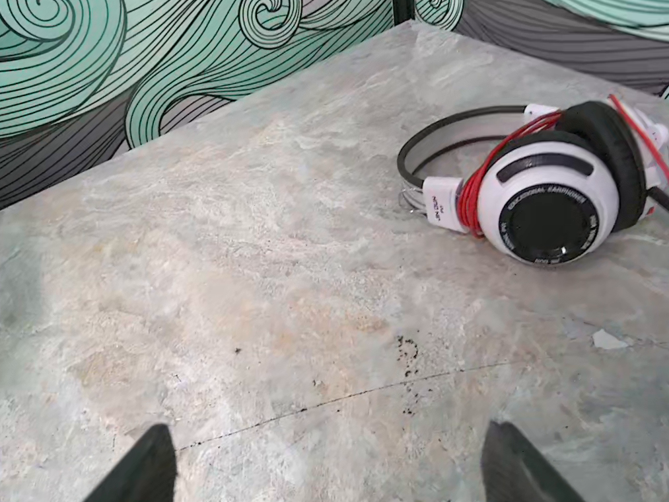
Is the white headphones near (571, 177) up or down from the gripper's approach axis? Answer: down
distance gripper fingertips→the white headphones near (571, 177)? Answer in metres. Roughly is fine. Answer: 0.28 m
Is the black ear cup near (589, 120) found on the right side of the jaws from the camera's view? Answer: yes
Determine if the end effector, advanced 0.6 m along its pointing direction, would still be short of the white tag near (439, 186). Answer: no
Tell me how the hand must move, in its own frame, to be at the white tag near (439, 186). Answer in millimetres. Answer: 99 mm to the right, 78 mm down, 277 mm forward
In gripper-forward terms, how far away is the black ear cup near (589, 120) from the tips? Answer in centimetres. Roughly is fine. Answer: 27 cm
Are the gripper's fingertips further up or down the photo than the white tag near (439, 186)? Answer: down
